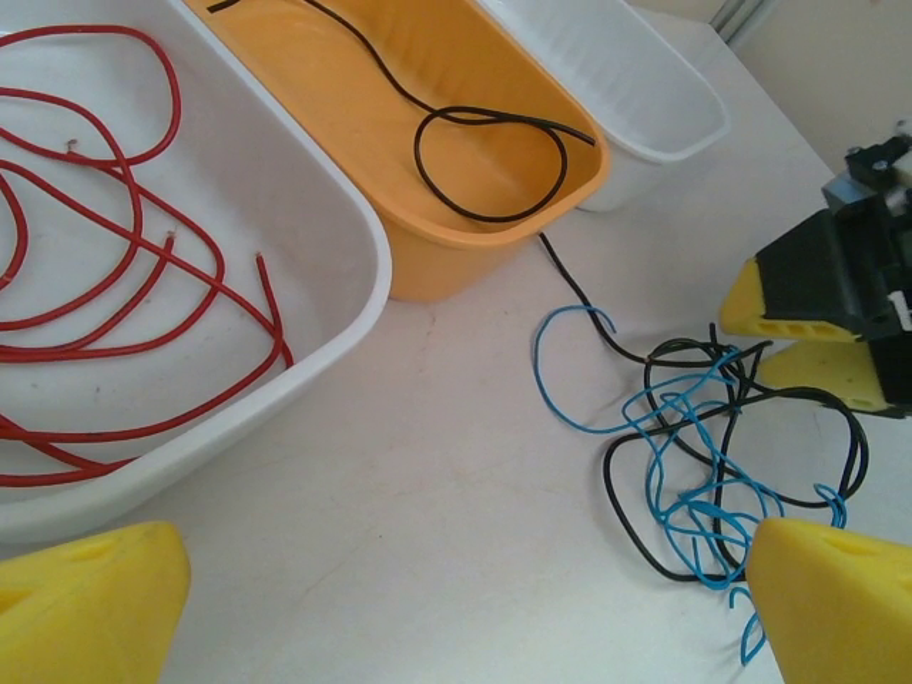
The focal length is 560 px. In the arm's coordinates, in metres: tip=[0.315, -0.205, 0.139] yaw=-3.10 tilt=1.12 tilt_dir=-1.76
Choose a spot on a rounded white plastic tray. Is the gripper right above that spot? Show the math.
Rounded white plastic tray: at (242, 170)
Spot straight below the gripper: (313, 644)
Gap right in the picture: about -0.062 m
Gap up in the picture: about 0.171 m
Picture right, in the arm's axes = (cos(yaw), sin(yaw)) = (cos(-3.10), sin(-3.10)) = (-0.999, -0.042)
Picture up, in the arm's axes = (-sin(yaw), cos(yaw)) = (0.042, -0.999)
Move = gap right * picture right + gap up * picture up = -0.062 * (-0.999, -0.042) + 0.171 * (0.042, -0.999) = (0.069, -0.168) m
Goal = tip + move = (0.315, -0.205) + (0.069, -0.168) = (0.384, -0.373) m
Distance to move = sqrt(0.069^2 + (-0.168)^2) = 0.182 m
Lined up (within 0.02 m)? 0.182 >= 0.02, so no
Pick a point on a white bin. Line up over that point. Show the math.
White bin: at (660, 113)
Spot straight below the gripper: (313, 644)
Gap right in the picture: about 0.206 m
Gap up in the picture: about 0.369 m
Picture right, in the arm's axes = (cos(yaw), sin(yaw)) = (cos(-3.10), sin(-3.10)) = (-0.999, -0.042)
Picture up, in the arm's axes = (-sin(yaw), cos(yaw)) = (0.042, -0.999)
Move = gap right * picture right + gap up * picture up = 0.206 * (-0.999, -0.042) + 0.369 * (0.042, -0.999) = (-0.190, -0.377) m
Goal = tip + move = (0.315, -0.205) + (-0.190, -0.377) = (0.125, -0.582) m
Distance to move = sqrt((-0.190)^2 + (-0.377)^2) = 0.422 m
Lined up before the move (within 0.02 m)? 0.422 >= 0.02, so no
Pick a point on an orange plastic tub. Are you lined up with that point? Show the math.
Orange plastic tub: at (445, 49)
Spot straight below the gripper: (313, 644)
Gap right in the picture: about 0.024 m
Gap up in the picture: about 0.317 m
Picture right, in the arm's axes = (cos(yaw), sin(yaw)) = (cos(-3.10), sin(-3.10)) = (-0.999, -0.042)
Picture up, in the arm's axes = (-sin(yaw), cos(yaw)) = (0.042, -0.999)
Move = gap right * picture right + gap up * picture up = 0.024 * (-0.999, -0.042) + 0.317 * (0.042, -0.999) = (-0.011, -0.318) m
Goal = tip + move = (0.315, -0.205) + (-0.011, -0.318) = (0.304, -0.523) m
Distance to move = sqrt((-0.011)^2 + (-0.318)^2) = 0.318 m
Lined up (within 0.02 m)? 0.318 >= 0.02, so no
